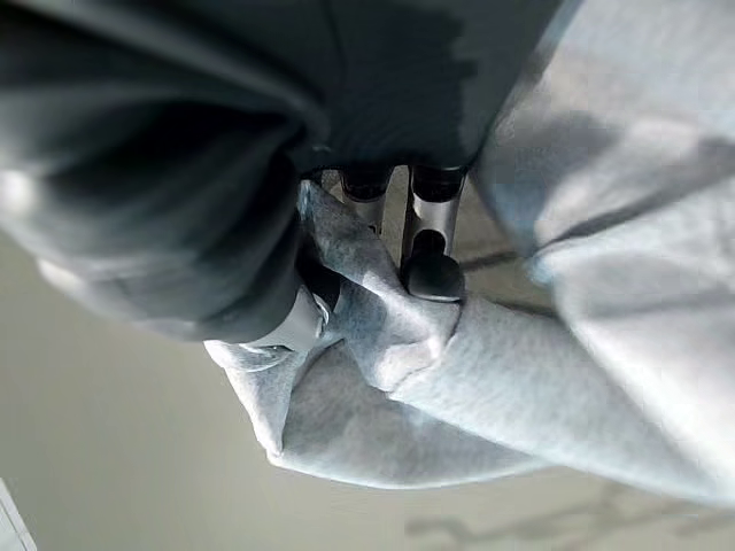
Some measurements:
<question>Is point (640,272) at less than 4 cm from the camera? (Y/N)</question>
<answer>N</answer>
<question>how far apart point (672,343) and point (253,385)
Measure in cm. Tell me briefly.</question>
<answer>Straight-line distance, point (672,343) to point (253,385): 10.8 cm.</answer>
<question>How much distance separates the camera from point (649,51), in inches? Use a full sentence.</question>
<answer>The estimated depth of point (649,51) from the camera is 2.8 in.</answer>
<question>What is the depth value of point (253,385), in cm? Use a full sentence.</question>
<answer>Along the camera's viewing axis, point (253,385) is 10.5 cm out.</answer>
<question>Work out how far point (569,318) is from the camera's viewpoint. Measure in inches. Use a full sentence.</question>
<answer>The z-distance from the camera to point (569,318) is 4.1 in.</answer>
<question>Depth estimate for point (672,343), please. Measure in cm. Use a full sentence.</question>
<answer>Point (672,343) has a depth from the camera of 8.6 cm.</answer>
